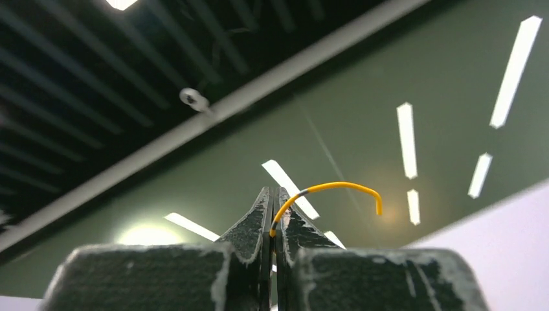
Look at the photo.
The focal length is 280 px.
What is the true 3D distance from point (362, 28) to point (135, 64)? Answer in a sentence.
The segment joining point (362, 28) and point (135, 64) has a length of 96.5 centimeters.
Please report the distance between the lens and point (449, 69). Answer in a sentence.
The estimated depth of point (449, 69) from the camera is 103.5 centimeters.
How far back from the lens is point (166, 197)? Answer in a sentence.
From where the picture was taken, point (166, 197) is about 125.7 centimeters away.
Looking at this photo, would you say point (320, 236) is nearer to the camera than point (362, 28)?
yes
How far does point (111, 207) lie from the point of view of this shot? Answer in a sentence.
In this image, the depth of point (111, 207) is roughly 136.2 centimeters.
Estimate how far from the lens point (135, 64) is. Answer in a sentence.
Point (135, 64) lies at roughly 110.8 centimeters from the camera.
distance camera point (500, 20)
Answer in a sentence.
Seen from the camera, point (500, 20) lies at a depth of 105.1 centimeters.
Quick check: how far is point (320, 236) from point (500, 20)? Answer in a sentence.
The estimated distance from point (500, 20) to point (320, 236) is 138.4 centimeters.
